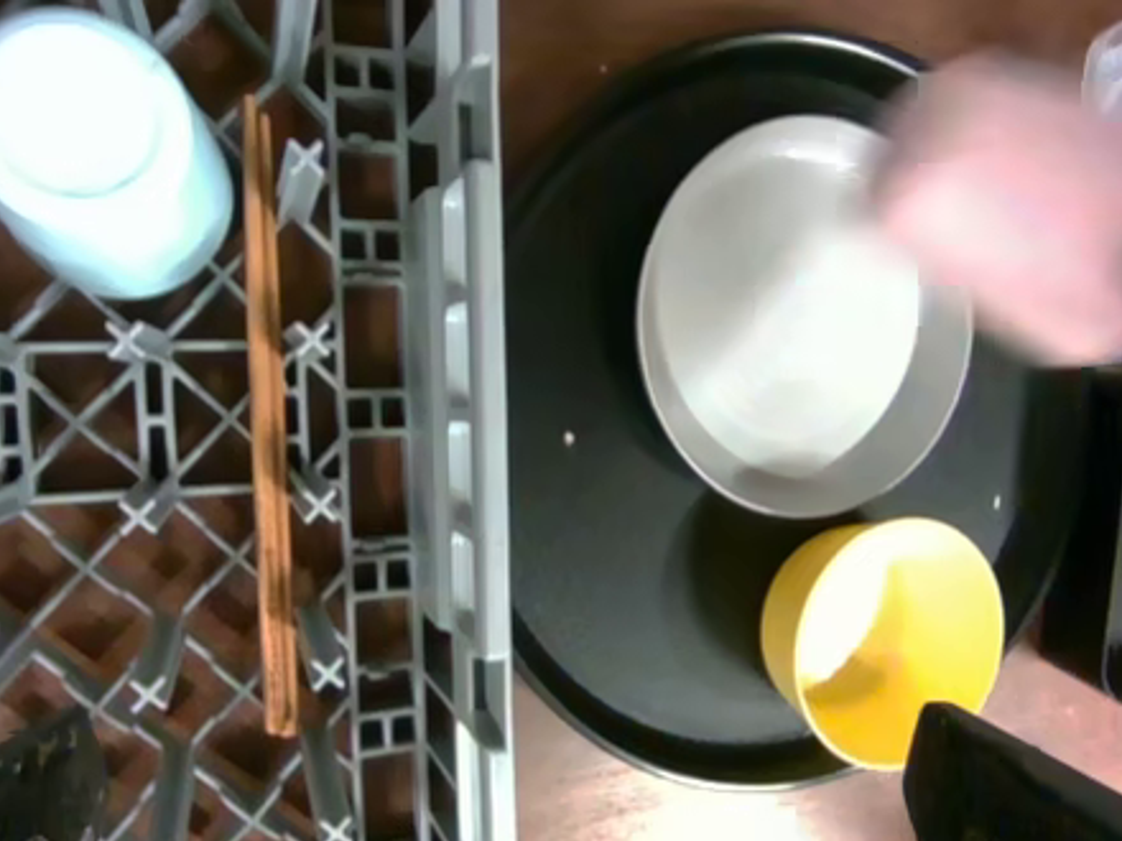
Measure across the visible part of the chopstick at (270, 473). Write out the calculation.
True span ≈ 24.2 cm
Opposite edges: (253, 98), (282, 734)
Span in the image = √((282 - 253)² + (734 - 98)²) = 637 px
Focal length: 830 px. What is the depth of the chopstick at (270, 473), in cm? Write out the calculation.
Depth = focal length · true span / span in the image = 830 · 24.2 / 637 = 31.5 cm
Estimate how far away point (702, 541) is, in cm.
40.3
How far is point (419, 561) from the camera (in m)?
0.339
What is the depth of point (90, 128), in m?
0.214
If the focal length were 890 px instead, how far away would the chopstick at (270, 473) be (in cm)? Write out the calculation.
Depth = focal length · true span / span in the image = 890 · 24.2 / 637 = 33.8 cm
